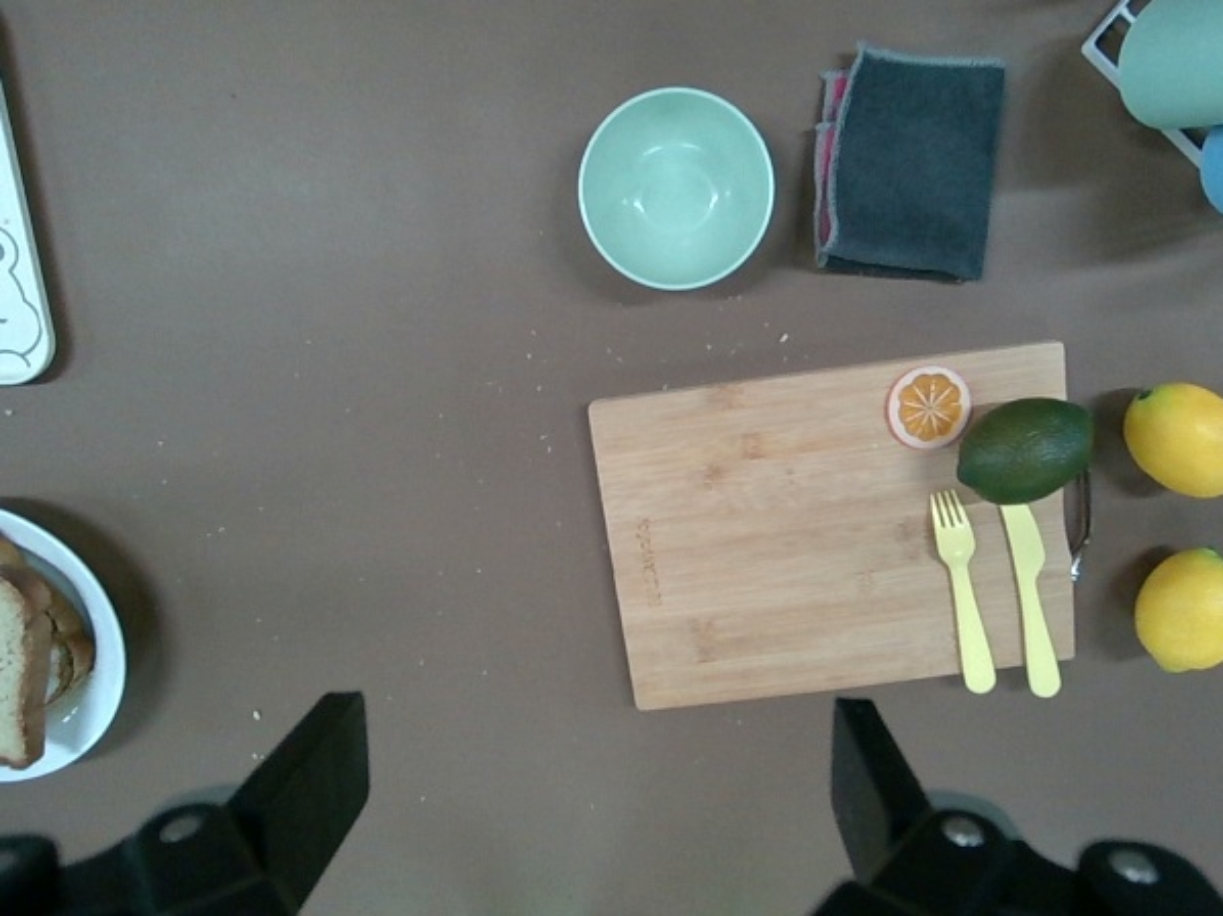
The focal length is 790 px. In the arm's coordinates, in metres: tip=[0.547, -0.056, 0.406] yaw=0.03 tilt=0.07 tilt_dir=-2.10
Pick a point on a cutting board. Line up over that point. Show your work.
Cutting board: at (831, 516)
Going straight down, the gripper lands at: (658, 417)
Gap right in the image ≈ 0.122 m
Gap up in the image ≈ -0.073 m
Image right, in the arm's axes = (cos(yaw), sin(yaw)) = (cos(0.03), sin(0.03)) = (1.000, 0.030)
Image up, in the arm's axes = (-sin(yaw), cos(yaw)) = (-0.030, 1.000)
Move = gap right × image right + gap up × image up = 0.122 × (1.000, 0.030) + (-0.073) × (-0.030, 1.000) = (0.124, -0.069) m
Goal = tip + move = (0.547, -0.056) + (0.124, -0.069) = (0.671, -0.125) m
Length of the move = √(0.124² + (-0.069)²) = 0.142 m
Lined up to begin with (within 0.02 m)? 0.142 ≥ 0.02, so no
